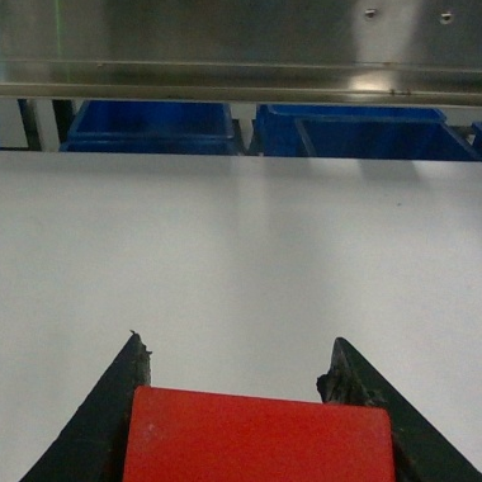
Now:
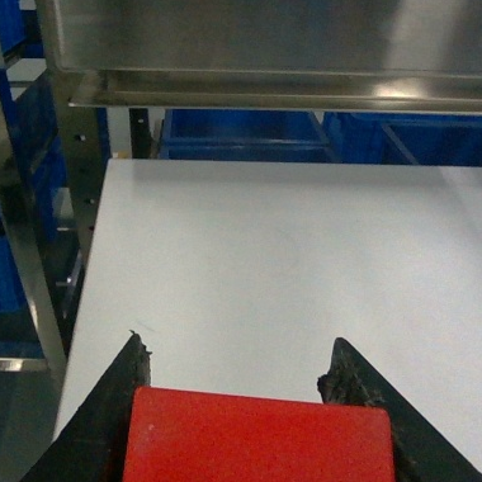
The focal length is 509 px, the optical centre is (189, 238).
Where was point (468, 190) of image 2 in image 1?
[249, 181]
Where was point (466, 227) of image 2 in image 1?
[226, 218]
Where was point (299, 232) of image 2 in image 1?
[52, 222]
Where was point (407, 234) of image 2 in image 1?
[162, 224]
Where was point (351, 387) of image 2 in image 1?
on the gripper
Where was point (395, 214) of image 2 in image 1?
[159, 205]
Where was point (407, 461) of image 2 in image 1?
on the gripper
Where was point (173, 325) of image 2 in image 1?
out of view
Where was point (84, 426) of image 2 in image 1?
on the gripper
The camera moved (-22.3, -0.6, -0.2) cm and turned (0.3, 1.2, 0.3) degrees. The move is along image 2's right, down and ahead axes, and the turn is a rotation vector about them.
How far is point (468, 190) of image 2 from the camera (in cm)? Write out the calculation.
Match in image 1: (249, 181)
Lens distortion: small
With the camera's turn undone = (249, 181) rotated by (-0.3, -1.2, -0.3) degrees = (238, 184)
Parallax in x = 238 - 468 = -230 px
Pixels from centre = 238 - 189 = 49 px
Depth = (focal length × move right - pixels from centre × move ahead) / parallax = (509 × (-22.3) - 49 × (-0.2)) / (-230) = (-11350.7 - (-9.8)) / (-230) = -11340.9 / (-230) = 49.3 cm
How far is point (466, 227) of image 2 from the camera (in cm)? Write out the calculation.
Match in image 1: (226, 218)
Lens distortion: small
With the camera's turn undone = (226, 218) rotated by (-0.3, -1.2, -0.3) degrees = (215, 221)
Parallax in x = 215 - 466 = -251 px
Pixels from centre = 215 - 189 = 26 px
Depth = (focal length × move right - pixels from centre × move ahead) / parallax = (509 × (-22.3) - 26 × (-0.2)) / (-251) = (-11350.7 - (-5.2)) / (-251) = -11345.5 / (-251) = 45.2 cm
